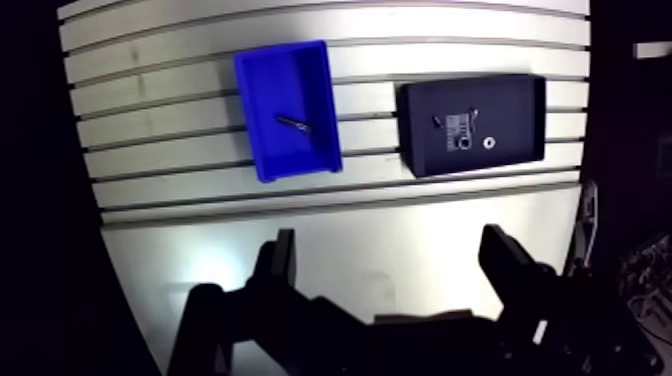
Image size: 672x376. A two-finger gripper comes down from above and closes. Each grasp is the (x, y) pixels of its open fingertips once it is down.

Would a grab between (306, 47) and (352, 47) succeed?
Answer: No

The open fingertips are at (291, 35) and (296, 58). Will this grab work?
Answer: Yes

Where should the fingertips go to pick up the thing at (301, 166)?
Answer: [[310, 108], [349, 94]]

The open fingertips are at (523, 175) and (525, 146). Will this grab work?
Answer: No

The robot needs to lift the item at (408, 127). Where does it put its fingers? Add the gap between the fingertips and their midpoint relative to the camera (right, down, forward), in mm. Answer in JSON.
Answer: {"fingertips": [[472, 69], [474, 91]], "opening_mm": 31, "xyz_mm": [208, -152, 480]}

